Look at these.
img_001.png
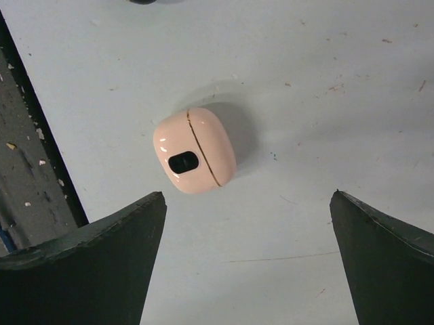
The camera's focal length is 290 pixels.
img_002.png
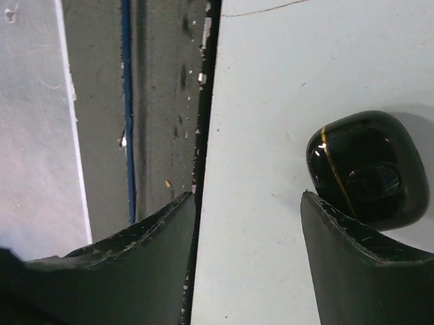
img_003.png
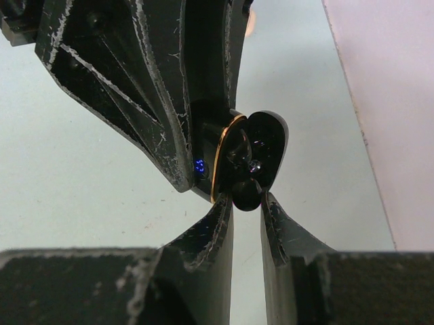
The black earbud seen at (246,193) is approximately 0.014 meters in width.
